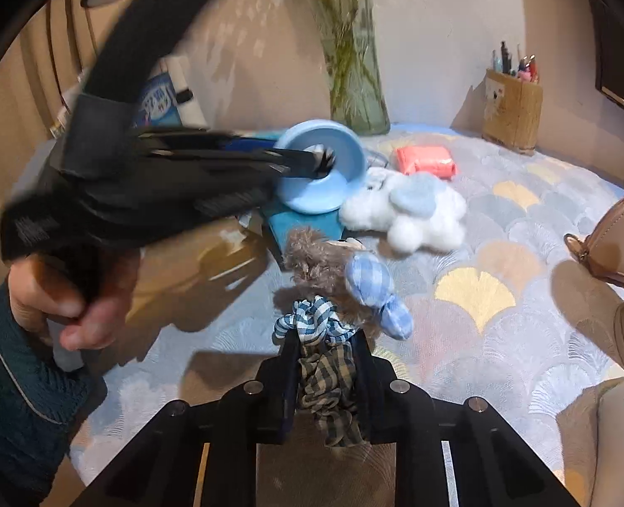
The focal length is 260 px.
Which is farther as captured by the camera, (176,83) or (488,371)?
(176,83)

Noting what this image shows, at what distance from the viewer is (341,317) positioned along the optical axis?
10.4 cm

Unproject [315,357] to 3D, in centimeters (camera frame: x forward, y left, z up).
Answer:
(10.1, -0.1, -4.3)

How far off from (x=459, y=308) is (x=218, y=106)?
56.0cm

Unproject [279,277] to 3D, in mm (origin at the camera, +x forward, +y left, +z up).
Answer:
(178, 23, -17)

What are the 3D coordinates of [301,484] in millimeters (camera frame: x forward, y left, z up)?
(84, 6, -107)

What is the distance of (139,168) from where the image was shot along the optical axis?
65 millimetres

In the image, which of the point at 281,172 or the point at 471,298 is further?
the point at 471,298

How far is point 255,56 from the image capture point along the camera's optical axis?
0.37 m

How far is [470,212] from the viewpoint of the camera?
0.621 ft

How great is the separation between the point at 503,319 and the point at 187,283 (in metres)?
0.23

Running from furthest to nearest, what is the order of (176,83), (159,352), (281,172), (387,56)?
(176,83), (387,56), (159,352), (281,172)

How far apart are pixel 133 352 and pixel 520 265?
0.977 ft

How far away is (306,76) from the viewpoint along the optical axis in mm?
377

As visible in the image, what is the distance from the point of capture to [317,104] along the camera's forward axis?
16.24 inches

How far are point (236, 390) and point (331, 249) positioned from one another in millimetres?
69

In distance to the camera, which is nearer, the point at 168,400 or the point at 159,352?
the point at 168,400

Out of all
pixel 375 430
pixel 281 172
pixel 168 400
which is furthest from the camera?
pixel 168 400

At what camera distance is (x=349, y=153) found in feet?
0.56

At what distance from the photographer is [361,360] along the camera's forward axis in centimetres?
8.9

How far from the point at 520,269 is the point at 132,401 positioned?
0.29m

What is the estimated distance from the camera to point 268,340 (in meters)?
0.14

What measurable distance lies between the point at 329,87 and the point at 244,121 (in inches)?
8.79
